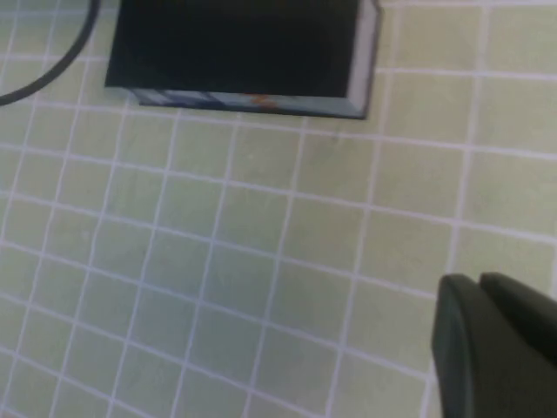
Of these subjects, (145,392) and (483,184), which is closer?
(483,184)

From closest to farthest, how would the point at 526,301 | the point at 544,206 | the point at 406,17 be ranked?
the point at 526,301 < the point at 544,206 < the point at 406,17

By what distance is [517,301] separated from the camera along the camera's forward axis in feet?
0.317

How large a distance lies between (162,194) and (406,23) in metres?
0.192

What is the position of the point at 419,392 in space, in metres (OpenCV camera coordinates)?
(0.075, 0.091, 0.281)

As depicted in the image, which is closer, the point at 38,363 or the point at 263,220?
the point at 263,220

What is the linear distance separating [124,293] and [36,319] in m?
0.082

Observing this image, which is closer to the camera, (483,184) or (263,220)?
(483,184)

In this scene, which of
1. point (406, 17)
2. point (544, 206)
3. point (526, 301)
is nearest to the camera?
point (526, 301)

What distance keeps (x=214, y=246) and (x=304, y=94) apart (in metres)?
0.113

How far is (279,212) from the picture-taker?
329 mm

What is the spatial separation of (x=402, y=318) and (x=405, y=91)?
13.2 cm

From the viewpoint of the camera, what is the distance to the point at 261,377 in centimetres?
31.8

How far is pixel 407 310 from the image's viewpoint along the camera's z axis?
29.0cm

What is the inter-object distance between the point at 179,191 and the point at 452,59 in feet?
0.623

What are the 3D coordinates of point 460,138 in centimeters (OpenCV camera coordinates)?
(10.2, -4.6, 29.4)

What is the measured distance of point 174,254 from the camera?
35.3 centimetres

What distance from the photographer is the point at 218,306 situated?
33.4cm

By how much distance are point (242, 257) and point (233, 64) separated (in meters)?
0.118

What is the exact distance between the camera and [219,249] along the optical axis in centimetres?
34.0

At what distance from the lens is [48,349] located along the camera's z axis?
1.266 feet

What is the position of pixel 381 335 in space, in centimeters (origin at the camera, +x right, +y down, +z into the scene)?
(5.8, 6.4, 29.4)

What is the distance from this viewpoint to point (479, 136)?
29.0 cm
